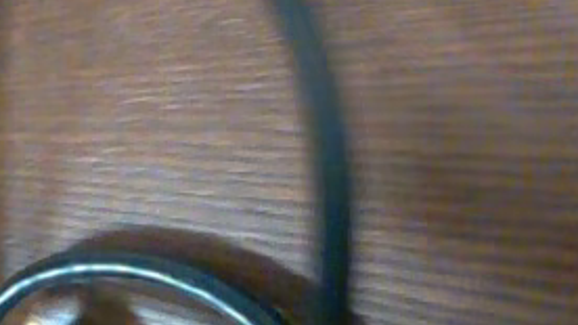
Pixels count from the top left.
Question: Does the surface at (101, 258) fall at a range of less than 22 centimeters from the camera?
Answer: Yes

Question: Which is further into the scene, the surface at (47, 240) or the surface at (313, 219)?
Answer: The surface at (47, 240)

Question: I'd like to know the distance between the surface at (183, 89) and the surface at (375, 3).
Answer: 3.6 centimeters

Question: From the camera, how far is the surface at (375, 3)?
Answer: 10.1 centimeters

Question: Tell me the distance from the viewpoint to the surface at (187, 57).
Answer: 11.8 centimeters

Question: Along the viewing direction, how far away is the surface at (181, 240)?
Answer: 12.1 centimeters

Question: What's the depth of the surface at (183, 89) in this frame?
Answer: 11.9 centimeters

